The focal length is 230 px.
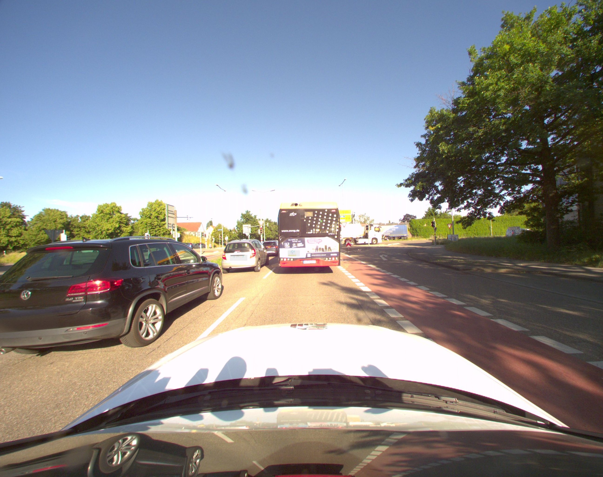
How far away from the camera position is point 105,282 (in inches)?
118

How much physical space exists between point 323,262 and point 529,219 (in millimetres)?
16719

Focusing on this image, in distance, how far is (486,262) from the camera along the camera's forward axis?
1096 cm

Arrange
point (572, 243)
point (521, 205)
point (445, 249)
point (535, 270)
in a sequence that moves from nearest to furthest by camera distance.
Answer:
point (535, 270) < point (572, 243) < point (521, 205) < point (445, 249)

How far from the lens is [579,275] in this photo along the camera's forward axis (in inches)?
288

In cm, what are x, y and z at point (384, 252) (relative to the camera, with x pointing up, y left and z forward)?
(-142, -750, 2142)

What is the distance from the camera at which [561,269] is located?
330 inches

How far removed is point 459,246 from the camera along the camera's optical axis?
16.9 metres

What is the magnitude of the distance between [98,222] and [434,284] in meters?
71.7

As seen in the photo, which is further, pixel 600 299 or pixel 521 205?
pixel 521 205

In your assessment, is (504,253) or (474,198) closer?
(504,253)

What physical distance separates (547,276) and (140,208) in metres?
67.7

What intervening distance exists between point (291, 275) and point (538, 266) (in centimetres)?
993

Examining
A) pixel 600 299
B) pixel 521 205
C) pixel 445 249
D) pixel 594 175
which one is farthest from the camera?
pixel 445 249

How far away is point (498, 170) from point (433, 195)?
330cm

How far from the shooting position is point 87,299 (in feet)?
9.39

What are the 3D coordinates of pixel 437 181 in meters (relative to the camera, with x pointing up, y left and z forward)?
(3.49, -8.33, 14.31)

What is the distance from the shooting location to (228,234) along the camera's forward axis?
72.1 metres

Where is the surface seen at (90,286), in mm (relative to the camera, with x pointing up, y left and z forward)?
(-616, 2737, 2865)

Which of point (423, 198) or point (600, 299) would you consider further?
point (423, 198)

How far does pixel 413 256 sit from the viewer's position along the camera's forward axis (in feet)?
52.3

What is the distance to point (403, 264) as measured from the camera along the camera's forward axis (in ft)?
41.2

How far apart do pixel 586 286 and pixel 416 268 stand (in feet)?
17.3
